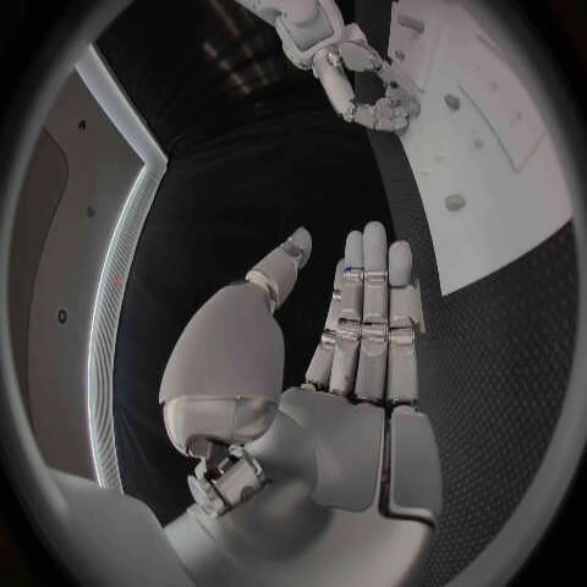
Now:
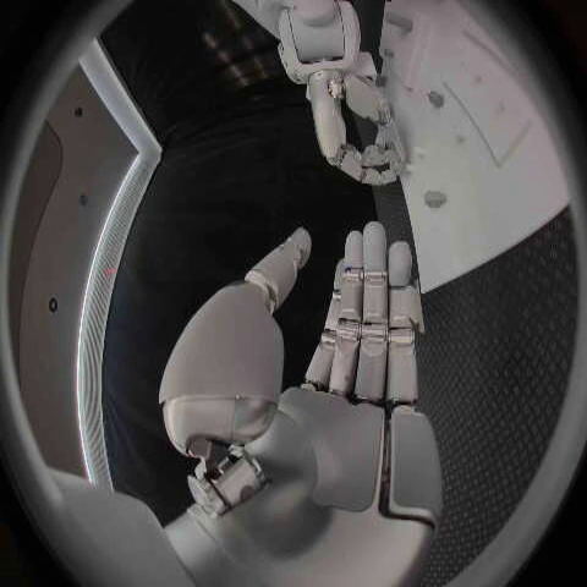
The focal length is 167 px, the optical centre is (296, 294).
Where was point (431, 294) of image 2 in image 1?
[451, 296]
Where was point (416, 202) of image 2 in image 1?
[435, 205]
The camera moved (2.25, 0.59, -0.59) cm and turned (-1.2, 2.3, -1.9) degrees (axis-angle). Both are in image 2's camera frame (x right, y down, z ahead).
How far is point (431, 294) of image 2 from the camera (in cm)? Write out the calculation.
Match in image 1: (451, 296)
Lens distortion: too large to triangulate
Depth by eye ≈ 18.6 cm
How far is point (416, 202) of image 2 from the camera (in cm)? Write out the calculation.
Match in image 1: (435, 205)
Lens distortion: too large to triangulate
Depth by eye ≈ 20.5 cm
